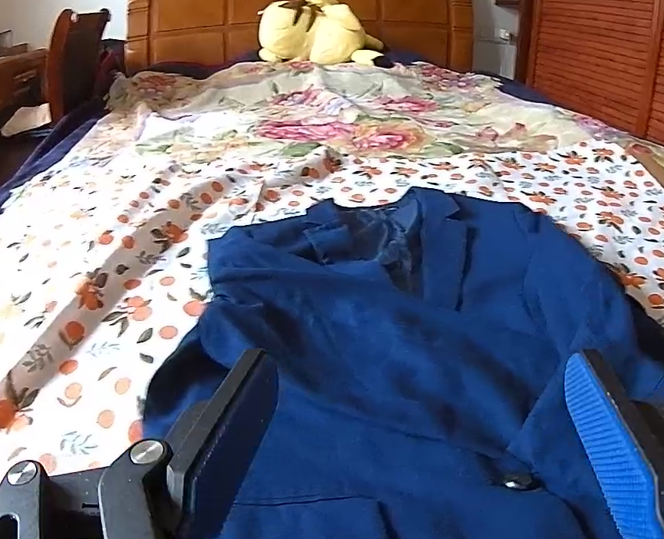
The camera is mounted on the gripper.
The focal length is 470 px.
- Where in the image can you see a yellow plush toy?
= (314, 30)
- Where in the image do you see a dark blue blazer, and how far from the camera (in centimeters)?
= (402, 352), 36.8 centimeters
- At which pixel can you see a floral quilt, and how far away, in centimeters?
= (325, 114), 120.6 centimeters
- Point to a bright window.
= Not found
